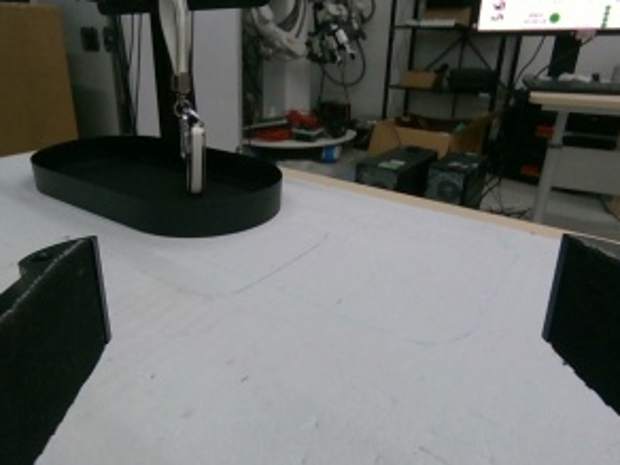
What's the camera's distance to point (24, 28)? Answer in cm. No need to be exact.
173 cm
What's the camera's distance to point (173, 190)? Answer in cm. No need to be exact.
47 cm
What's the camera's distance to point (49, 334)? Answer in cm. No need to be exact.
7 cm
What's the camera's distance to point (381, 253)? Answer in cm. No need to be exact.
35 cm
